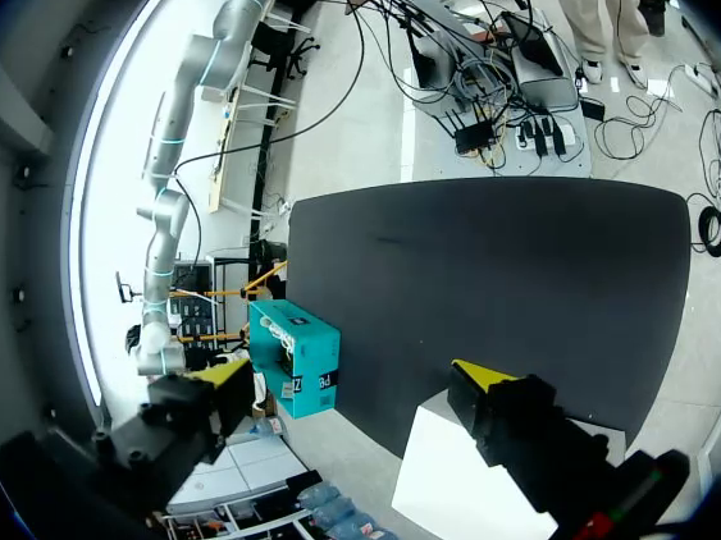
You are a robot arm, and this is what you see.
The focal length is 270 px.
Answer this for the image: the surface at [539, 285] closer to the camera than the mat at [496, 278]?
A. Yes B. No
A.
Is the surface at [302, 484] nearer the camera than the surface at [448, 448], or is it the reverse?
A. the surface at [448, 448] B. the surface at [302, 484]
A.
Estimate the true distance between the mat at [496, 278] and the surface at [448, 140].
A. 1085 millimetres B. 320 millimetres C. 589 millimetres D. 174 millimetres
A.
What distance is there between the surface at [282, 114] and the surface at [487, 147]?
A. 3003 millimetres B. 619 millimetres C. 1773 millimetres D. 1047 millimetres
A.
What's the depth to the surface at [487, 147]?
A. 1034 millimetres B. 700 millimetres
A.
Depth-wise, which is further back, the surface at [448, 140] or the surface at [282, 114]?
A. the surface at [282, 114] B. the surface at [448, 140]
A.
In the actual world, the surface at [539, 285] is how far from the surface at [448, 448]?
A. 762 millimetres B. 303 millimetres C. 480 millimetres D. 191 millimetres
B.
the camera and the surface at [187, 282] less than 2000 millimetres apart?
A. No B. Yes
A.
